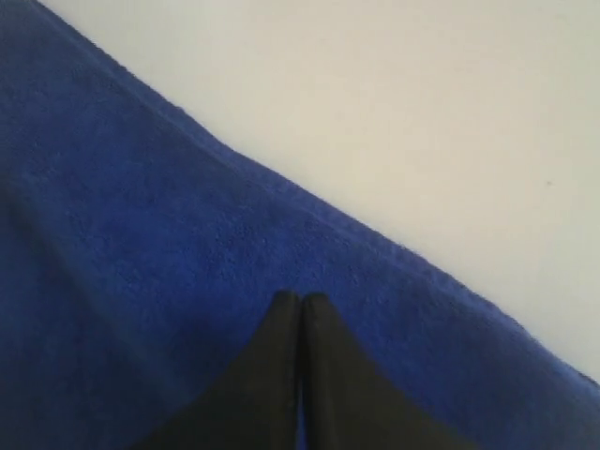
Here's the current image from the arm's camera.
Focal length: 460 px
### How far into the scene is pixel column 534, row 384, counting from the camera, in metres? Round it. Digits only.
0.13

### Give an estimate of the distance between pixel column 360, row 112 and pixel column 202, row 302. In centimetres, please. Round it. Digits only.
8

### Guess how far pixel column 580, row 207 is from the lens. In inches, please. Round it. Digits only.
6

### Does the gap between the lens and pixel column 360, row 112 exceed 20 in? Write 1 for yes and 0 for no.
0

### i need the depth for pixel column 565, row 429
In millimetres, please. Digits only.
121

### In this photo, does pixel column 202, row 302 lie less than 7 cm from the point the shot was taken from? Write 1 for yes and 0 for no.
0

